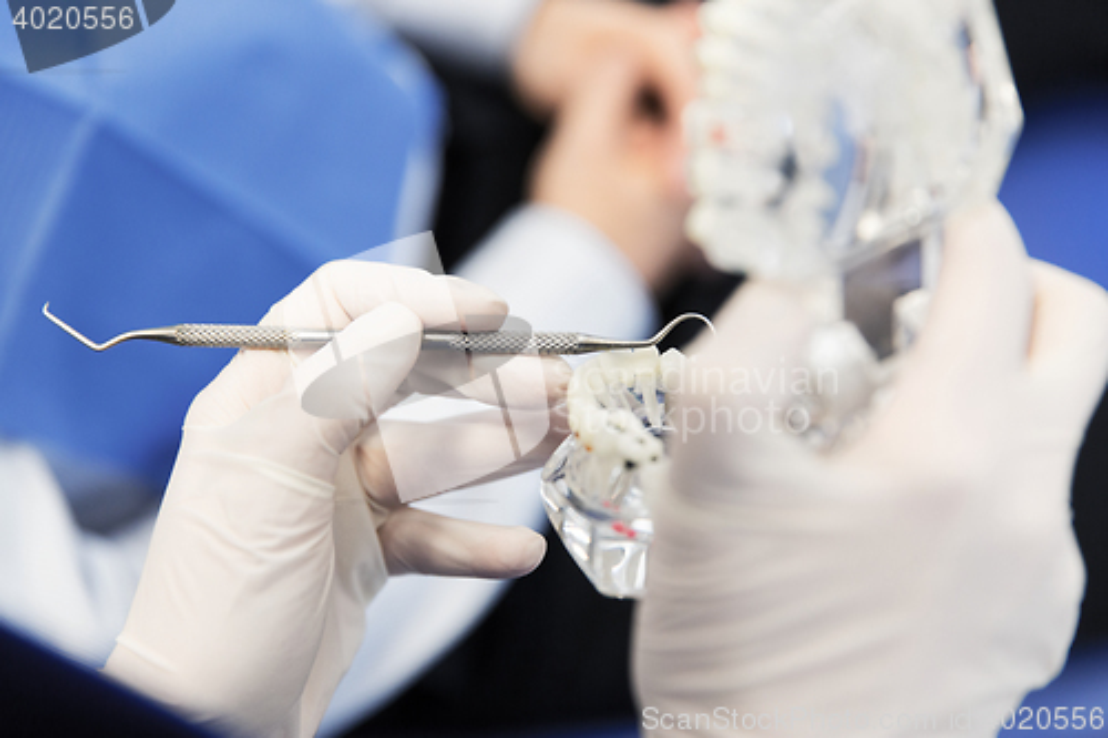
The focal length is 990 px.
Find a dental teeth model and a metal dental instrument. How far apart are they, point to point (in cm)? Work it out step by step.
Dental teeth model: at (612, 464), depth ≈ 24.1 cm
Metal dental instrument: at (322, 337), depth ≈ 24.5 cm
Difference across the image ≈ 7.8 cm
Depth difference = 24.5 − 24.1 = 0.4 cm
Straight-line distance = √(difference across the image² + depth difference²) = √(7.8² + 0.4²) = 7.8 cm
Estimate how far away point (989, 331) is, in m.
0.225
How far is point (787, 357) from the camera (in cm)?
21.7
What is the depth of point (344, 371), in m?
0.241
